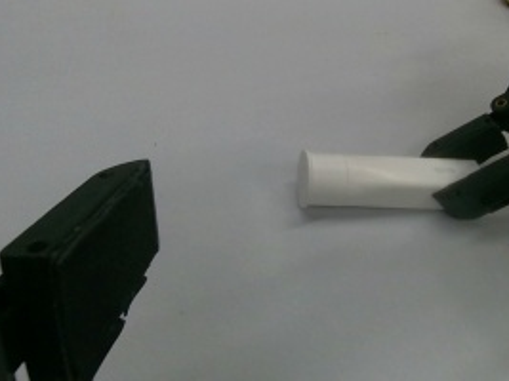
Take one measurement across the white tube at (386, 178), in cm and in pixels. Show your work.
Real size: about 2.3 cm
Opposite edges: (385, 207), (388, 157)
Apparent size = sqrt((388 - 385)^2 + (207 - 157)^2) = 50 px
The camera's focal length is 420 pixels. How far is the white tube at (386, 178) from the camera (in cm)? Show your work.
Distance from the camera = focal length * real size / apparent size = 420 * 2.3 / 50 = 19.3 cm
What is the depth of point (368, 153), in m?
0.23
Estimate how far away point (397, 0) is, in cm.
37.6
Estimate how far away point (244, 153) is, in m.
0.22
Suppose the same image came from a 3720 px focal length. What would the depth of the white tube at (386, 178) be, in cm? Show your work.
Distance from the camera = focal length * real size / apparent size = 3720 * 2.3 / 50 = 171.1 cm
